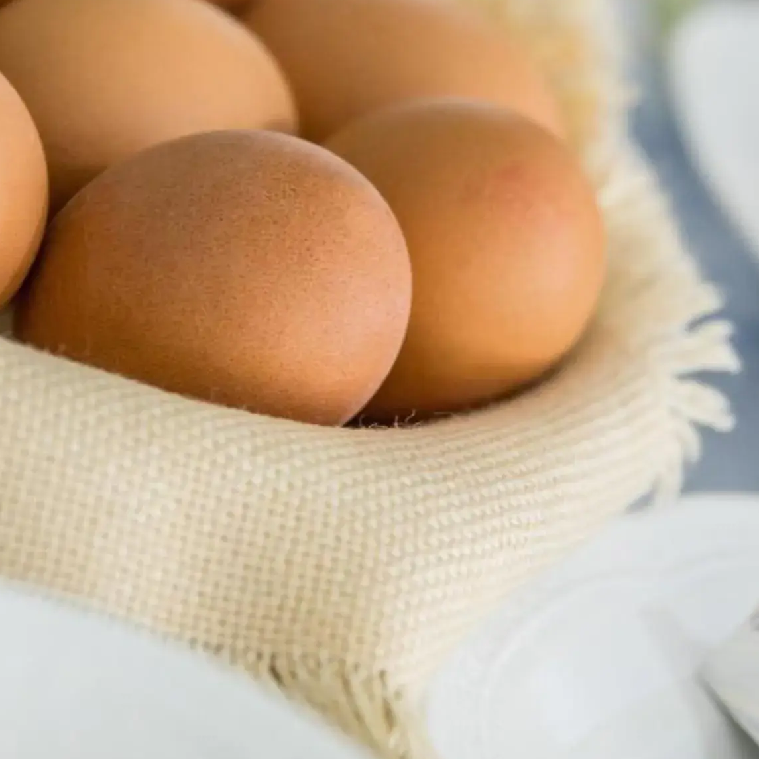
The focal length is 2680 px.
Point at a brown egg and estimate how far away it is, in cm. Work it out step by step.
Position in the image: (227, 276)
Opposite edges: (40, 260), (410, 291)
Apparent size = sqrt((410 - 40)^2 + (291 - 260)^2) = 371 px
True size: about 4.9 cm
Distance from the camera = focal length * true size / apparent size = 2680 * 4.9 / 371 = 35.4 cm
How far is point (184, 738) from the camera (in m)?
0.30
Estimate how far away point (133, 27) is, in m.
0.38
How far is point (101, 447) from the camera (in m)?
0.34
